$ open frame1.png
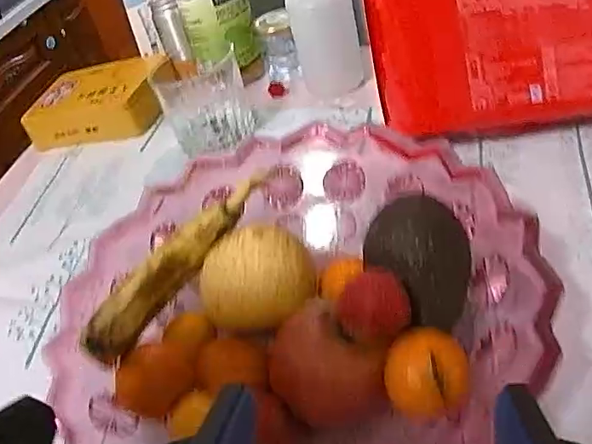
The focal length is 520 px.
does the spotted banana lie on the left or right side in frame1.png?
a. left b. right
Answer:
a
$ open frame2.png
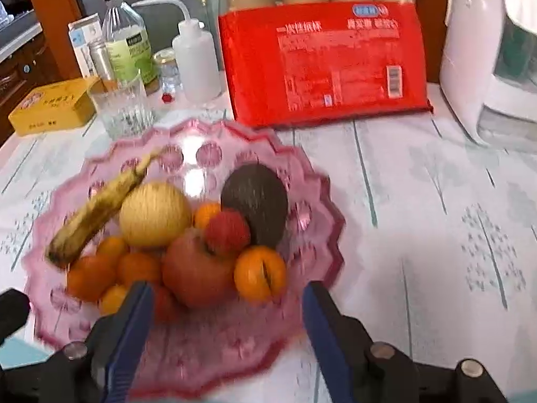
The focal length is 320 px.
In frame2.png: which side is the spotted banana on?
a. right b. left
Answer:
b
